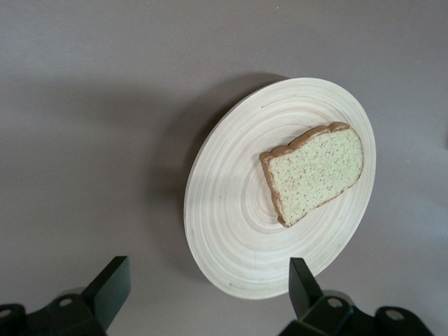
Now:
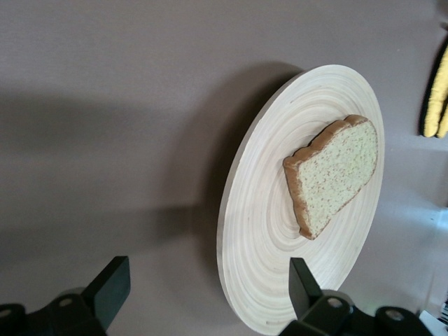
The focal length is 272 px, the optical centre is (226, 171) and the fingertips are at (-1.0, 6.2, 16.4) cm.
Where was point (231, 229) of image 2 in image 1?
[198, 198]
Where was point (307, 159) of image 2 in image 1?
[279, 155]
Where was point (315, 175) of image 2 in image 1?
[288, 170]
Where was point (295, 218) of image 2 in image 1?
[273, 206]
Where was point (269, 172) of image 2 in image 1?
[243, 162]
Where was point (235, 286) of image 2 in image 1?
[200, 246]
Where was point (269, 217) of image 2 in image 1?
[244, 200]
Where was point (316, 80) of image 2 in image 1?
[289, 90]
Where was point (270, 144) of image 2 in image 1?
[243, 139]
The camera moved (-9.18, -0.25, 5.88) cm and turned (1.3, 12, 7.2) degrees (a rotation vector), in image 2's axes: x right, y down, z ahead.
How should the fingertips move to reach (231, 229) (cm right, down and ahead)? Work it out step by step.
Match in image 1: (198, 198)
Lens distortion: small
With the camera's turn undone = (198, 198) rotated by (-1.3, -12, -7.2) degrees = (143, 213)
Shift in x = 143 − 231 = -88 px
Pixels from centre = 143 − 226 = -83 px
Depth = (focal length × move right − pixels from centre × move ahead) ÷ shift = (272 × (-9.18) − (-83) × 5.88) ÷ (-88) = (-2496.96 − (-488.04)) ÷ (-88) = -2008.92 ÷ (-88) = 22.8 cm
Right of the camera = (x − centre x) × depth ÷ focal length = (231 − 226) × 22.8 ÷ 272 = 0.4 cm
Down from the camera = (y − centre y) × depth ÷ focal length = (229 − 171) × 22.8 ÷ 272 = 4.9 cm
From the fingertips = (right, down, depth) − fingertips = (0.4, 4.9, 22.8) − (-1.0, 6.2, 16.4) = (1.4, -1.3, 6.4) cm
Is that point where the fingertips would close? no
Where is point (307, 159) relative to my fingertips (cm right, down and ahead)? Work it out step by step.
Match in image 1: (279, 155)
Lens distortion: small
With the camera's turn undone = (279, 155) rotated by (-1.3, -12, -7.2) degrees = (220, 159)
Shift in x = 220 − 307 = -87 px
Pixels from centre = 220 − 226 = -6 px
Depth = (focal length × move right − pixels from centre × move ahead) ÷ shift = (272 × (-9.18) − (-6) × 5.88) ÷ (-87) = (-2496.96 − (-35.28)) ÷ (-87) = -2461.68 ÷ (-87) = 28.3 cm
Right of the camera = (x − centre x) × depth ÷ focal length = (307 − 226) × 28.3 ÷ 272 = 8.4 cm
Down from the camera = (y − centre y) × depth ÷ focal length = (159 − 171) × 28.3 ÷ 272 = -1.2 cm
From the fingertips = (right, down, depth) − fingertips = (8.4, -1.2, 28.3) − (-1.0, 6.2, 16.4) = (9.4, -7.4, 11.9) cm
Is that point where the fingertips would close? no
